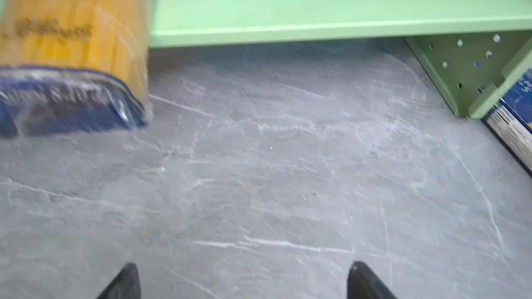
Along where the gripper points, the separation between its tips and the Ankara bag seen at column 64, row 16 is 0.082 meters.
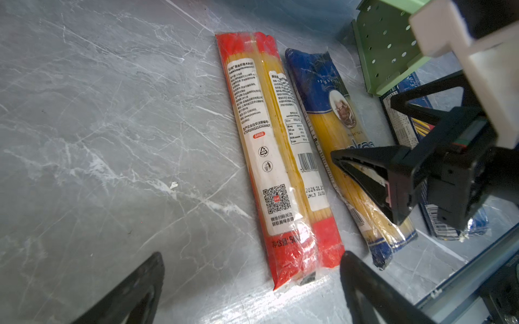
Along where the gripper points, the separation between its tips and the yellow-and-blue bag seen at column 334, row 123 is 0.162 meters.
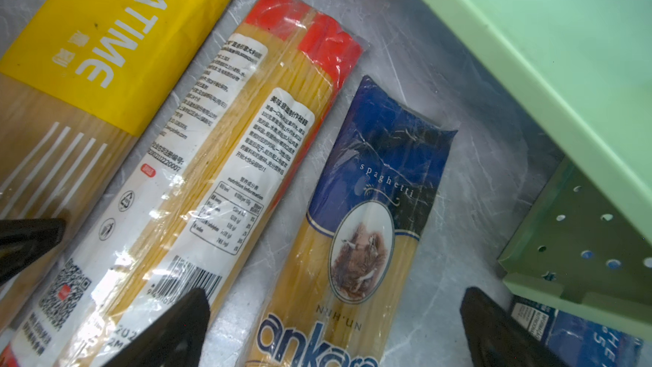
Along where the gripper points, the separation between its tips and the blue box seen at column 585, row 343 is 0.025 meters.
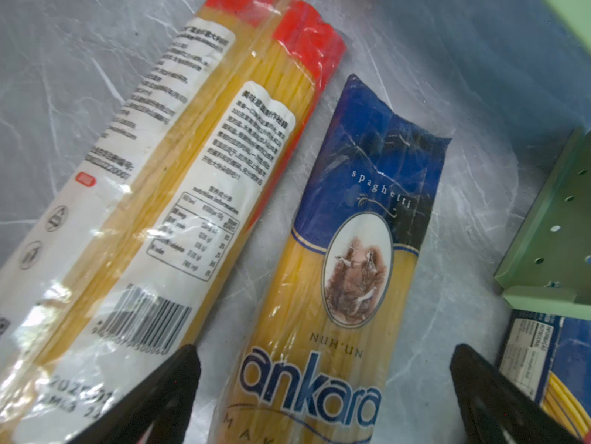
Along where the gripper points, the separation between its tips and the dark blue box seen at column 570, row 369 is 0.026 meters.
